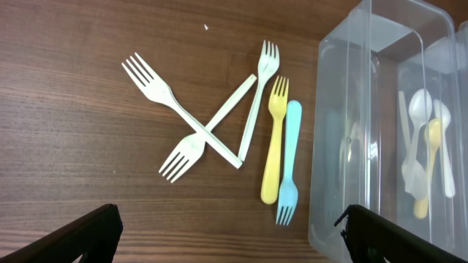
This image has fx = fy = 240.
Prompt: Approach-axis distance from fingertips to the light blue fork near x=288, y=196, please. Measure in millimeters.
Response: 151 mm.

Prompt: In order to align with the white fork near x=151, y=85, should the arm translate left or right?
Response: Left.

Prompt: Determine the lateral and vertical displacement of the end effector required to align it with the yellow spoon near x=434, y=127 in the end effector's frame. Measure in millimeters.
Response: Right: 300 mm / down: 76 mm.

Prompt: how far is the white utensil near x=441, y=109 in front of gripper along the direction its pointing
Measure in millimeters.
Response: 234 mm.

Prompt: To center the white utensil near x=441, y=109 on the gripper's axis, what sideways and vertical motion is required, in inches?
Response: Right: 11.3 in / down: 1.7 in.

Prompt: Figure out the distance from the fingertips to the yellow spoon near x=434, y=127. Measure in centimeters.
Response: 39.7 cm.

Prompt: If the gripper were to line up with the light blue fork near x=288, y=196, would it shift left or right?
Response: Right.

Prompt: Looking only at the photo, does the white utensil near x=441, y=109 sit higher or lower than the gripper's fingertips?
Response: Higher.

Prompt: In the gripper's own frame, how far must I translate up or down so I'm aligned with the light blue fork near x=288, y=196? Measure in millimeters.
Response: Down: 123 mm.

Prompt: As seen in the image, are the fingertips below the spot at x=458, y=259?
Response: No.

